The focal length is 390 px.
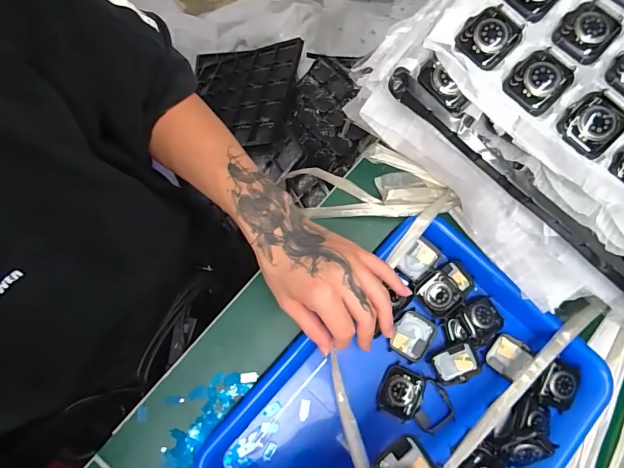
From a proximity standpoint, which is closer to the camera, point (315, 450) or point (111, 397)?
point (315, 450)

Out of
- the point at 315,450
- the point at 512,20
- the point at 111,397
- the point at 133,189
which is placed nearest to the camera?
the point at 512,20

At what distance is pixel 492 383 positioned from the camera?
379mm

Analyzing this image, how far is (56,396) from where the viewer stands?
348 mm

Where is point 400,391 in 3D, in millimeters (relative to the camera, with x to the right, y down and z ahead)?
(83, 148, 363)

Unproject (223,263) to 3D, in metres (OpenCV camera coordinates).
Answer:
(-0.130, 0.043, 0.564)

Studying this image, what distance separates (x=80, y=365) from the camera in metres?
0.366

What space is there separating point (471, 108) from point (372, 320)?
18.6cm

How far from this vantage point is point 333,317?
0.309m

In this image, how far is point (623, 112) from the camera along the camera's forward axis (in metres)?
0.277

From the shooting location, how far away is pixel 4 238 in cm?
24.5

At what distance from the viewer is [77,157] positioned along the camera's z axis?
27.0 cm

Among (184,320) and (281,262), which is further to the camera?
(184,320)

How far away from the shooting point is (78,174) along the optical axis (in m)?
0.274

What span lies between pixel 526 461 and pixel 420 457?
15.1cm

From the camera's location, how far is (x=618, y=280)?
28.7 centimetres

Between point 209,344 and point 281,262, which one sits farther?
point 209,344

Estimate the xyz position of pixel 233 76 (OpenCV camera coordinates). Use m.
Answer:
(-0.205, -0.409, 1.000)

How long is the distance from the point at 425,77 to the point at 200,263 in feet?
1.180

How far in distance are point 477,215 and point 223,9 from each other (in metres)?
1.222

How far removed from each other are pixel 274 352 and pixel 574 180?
29.3cm

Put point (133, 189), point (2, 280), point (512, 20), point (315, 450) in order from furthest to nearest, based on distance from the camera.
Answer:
point (315, 450), point (133, 189), point (512, 20), point (2, 280)

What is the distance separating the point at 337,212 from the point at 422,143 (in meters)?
0.111
